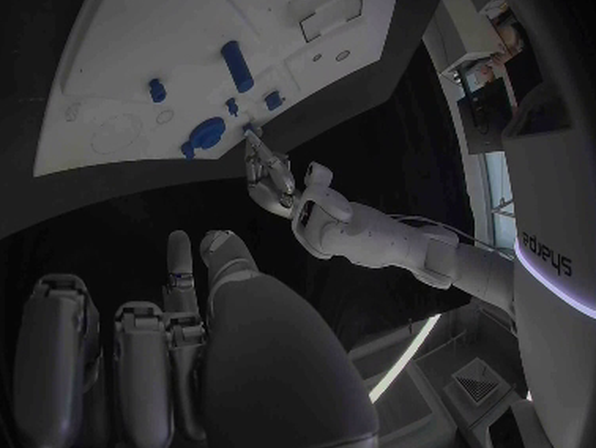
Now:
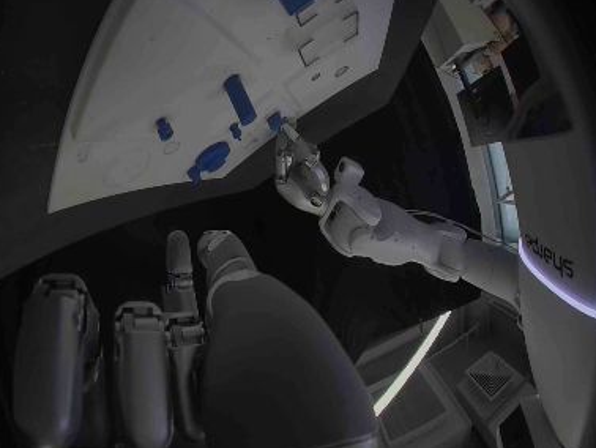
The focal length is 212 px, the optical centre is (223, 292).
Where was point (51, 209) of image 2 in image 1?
[37, 172]
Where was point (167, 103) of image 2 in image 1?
[162, 63]
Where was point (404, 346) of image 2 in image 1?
[392, 346]
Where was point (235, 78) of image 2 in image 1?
[234, 44]
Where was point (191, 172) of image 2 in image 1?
[185, 148]
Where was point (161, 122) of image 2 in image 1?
[154, 83]
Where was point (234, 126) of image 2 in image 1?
[230, 102]
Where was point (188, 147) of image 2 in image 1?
[182, 119]
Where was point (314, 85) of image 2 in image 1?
[314, 68]
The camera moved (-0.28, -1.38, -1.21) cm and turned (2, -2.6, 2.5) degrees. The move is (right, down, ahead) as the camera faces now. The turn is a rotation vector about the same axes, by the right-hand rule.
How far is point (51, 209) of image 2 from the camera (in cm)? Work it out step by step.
Match in image 1: (37, 172)
Lens distortion: too large to triangulate
Estimated depth: about 18.6 cm
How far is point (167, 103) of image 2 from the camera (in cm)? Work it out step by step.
Match in image 1: (162, 63)
Lens distortion: too large to triangulate
Estimated depth: about 14.8 cm
